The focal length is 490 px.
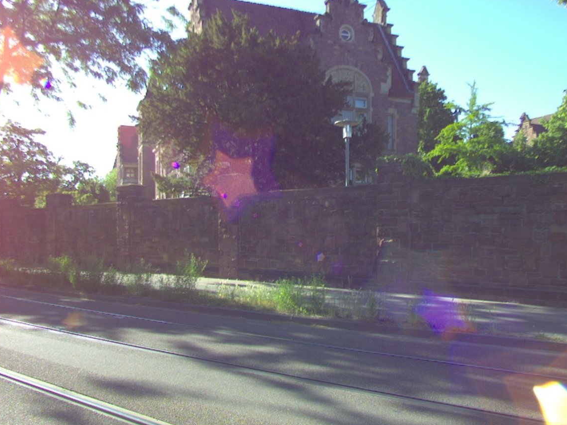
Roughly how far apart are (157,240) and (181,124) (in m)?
5.26

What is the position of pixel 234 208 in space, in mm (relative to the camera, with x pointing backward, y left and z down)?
(-13218, 1314, -122)

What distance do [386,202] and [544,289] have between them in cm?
336

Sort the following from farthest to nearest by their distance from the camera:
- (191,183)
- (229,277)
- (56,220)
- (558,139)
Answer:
(558,139) → (191,183) → (56,220) → (229,277)

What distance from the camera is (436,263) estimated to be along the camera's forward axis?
394 inches

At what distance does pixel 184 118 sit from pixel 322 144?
5370 mm

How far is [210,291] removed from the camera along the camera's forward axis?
33.3 feet

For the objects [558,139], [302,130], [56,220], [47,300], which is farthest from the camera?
[558,139]

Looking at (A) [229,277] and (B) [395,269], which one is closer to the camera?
(B) [395,269]

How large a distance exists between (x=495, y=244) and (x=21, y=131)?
146ft

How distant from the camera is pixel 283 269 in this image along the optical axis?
486 inches

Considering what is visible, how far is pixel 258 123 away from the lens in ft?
56.2

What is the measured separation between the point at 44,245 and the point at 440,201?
15.9 metres

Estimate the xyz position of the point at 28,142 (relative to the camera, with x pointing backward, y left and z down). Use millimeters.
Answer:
(-43560, 22696, -6097)

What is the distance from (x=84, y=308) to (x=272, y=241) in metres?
4.72

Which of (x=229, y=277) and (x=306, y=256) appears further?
(x=229, y=277)

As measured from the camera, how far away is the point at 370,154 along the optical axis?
20.6 m

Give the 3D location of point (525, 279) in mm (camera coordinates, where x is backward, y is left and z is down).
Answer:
(-9025, -4354, 1181)

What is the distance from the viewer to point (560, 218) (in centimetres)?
871

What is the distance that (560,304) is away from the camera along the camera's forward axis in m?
8.60

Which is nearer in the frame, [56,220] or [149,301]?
[149,301]

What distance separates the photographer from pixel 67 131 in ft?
65.5

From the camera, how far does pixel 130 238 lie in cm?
1607
